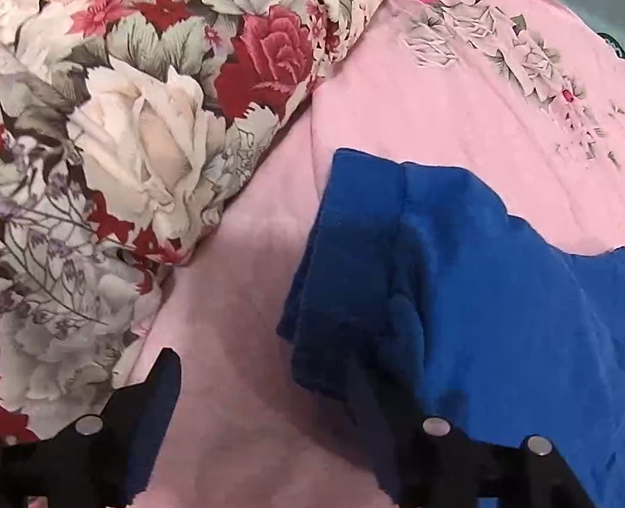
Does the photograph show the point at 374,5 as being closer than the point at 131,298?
No

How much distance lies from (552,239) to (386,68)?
0.175 metres

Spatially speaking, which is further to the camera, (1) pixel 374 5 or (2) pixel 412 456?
(1) pixel 374 5

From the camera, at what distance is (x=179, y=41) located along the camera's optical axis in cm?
11.7

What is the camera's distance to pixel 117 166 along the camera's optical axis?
0.339 feet

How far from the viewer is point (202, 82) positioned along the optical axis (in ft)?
0.418

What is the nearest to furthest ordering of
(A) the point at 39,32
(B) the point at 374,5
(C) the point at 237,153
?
(A) the point at 39,32 < (C) the point at 237,153 < (B) the point at 374,5

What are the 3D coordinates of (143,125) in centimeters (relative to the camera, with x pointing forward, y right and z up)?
(11.0, -5.6, 4.4)

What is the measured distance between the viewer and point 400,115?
9.44 inches

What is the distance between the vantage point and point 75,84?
0.094m

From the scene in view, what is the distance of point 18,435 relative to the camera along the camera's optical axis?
0.079 metres

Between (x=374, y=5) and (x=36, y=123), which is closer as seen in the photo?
(x=36, y=123)

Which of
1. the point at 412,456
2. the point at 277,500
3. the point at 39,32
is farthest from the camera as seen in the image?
the point at 277,500

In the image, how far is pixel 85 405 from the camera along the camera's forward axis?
107mm

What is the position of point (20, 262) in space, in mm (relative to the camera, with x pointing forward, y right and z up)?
(82, -83, -2)

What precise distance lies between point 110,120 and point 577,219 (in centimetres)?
29.9

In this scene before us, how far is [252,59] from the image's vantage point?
14.7cm

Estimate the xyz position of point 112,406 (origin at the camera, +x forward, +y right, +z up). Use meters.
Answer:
(0.078, -0.050, -0.039)

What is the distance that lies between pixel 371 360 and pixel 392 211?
0.064 meters

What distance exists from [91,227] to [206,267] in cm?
7.9

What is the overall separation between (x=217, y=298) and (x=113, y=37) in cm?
12.2

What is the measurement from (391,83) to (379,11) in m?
0.122

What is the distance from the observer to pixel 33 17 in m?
0.095
